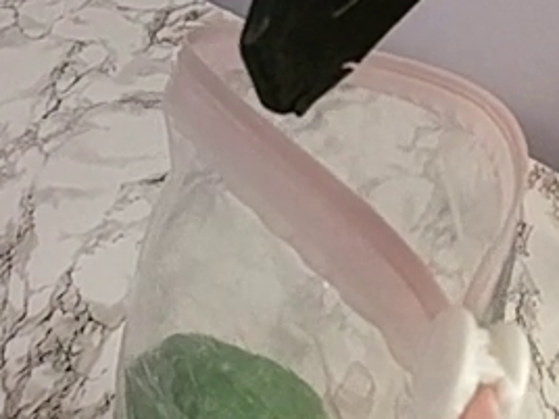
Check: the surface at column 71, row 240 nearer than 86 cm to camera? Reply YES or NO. YES
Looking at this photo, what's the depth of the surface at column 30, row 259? approximately 47 cm
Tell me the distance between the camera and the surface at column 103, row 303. approximately 46 cm
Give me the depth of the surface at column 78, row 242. approximately 49 cm
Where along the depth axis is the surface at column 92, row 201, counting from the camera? approximately 52 cm
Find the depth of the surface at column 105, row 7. approximately 72 cm
